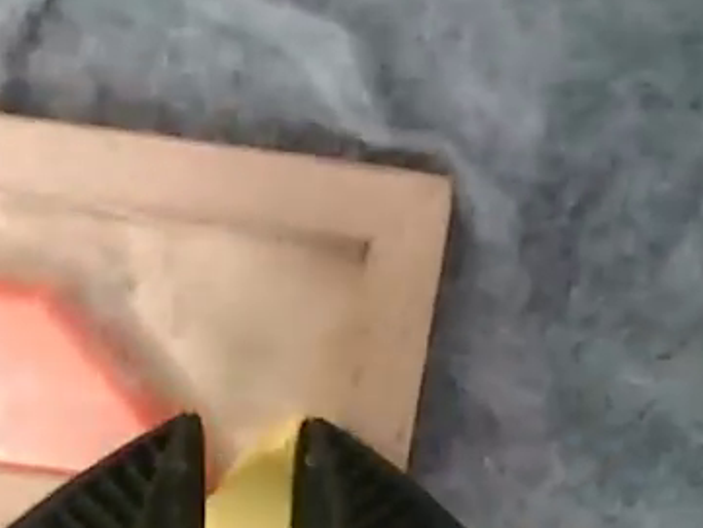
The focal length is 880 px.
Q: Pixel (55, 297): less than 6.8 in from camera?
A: Yes
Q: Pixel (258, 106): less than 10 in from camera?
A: Yes
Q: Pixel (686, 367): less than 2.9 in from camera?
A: No
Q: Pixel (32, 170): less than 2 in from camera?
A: No
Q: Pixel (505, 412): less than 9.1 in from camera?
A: Yes
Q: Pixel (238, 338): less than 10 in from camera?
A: Yes
